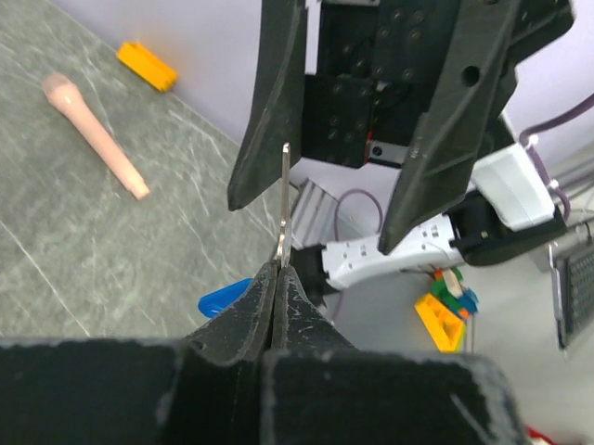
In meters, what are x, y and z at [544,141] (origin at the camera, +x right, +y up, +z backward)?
(0.451, 0.148, -0.724)

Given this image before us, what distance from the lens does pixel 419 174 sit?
15.5 cm

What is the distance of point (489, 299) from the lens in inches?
51.75

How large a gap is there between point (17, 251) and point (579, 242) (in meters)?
0.89

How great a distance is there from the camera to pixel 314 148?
0.24 metres

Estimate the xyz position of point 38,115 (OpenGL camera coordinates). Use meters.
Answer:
(-0.405, 0.168, -0.623)

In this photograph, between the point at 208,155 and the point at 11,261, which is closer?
the point at 11,261

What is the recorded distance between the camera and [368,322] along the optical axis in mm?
830

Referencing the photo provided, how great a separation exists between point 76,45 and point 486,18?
0.77 m

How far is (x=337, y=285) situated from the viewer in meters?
0.61

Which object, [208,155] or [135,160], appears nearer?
[135,160]

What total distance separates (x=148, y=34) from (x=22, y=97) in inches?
10.25

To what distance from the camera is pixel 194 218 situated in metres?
0.70

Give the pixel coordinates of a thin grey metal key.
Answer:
[284, 209]

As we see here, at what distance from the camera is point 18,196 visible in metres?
0.56

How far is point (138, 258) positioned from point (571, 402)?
6.038 ft

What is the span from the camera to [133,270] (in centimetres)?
60.3

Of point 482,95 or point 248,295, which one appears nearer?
point 248,295
